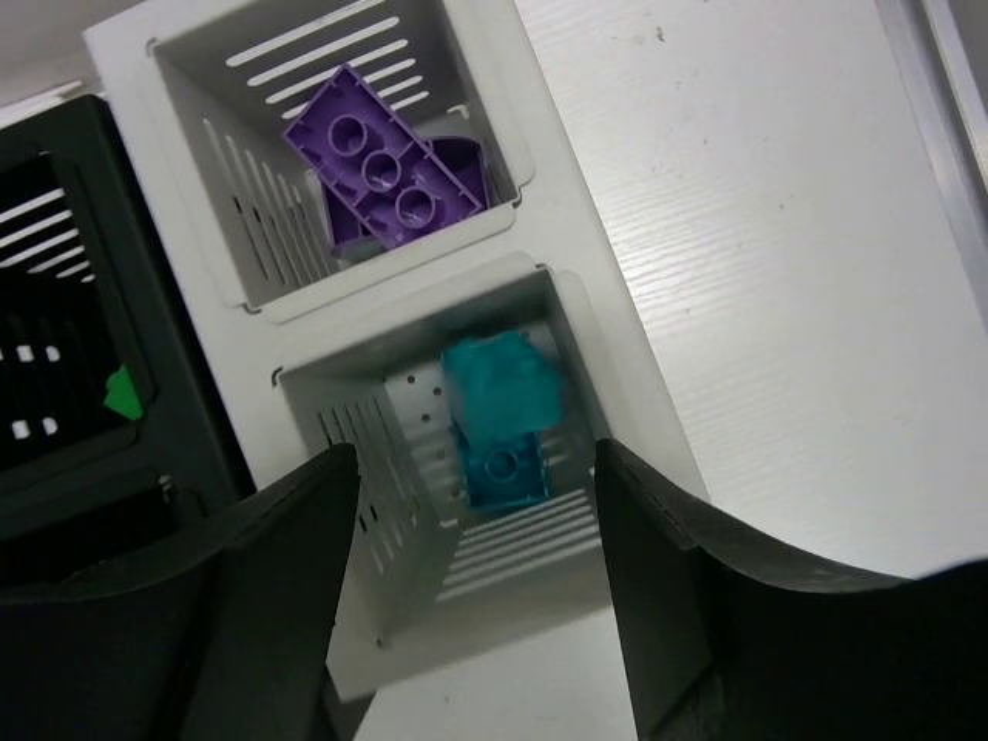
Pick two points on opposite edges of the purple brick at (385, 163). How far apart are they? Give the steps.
Real span ≈ 3.2 cm
Opposite edges: (344, 202), (416, 134)
Span in pixels = sqrt((416 - 344)^2 + (202 - 134)^2) = 99 px
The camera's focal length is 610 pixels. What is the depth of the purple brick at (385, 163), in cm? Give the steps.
Depth = focal length * real span / span in pixels = 610 * 3.2 / 99 = 19.7 cm
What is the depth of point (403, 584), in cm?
18.7
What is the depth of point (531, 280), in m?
0.158
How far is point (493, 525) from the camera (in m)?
0.235
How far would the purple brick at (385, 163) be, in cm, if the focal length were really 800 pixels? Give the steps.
Depth = focal length * real span / span in pixels = 800 * 3.2 / 99 = 25.9 cm
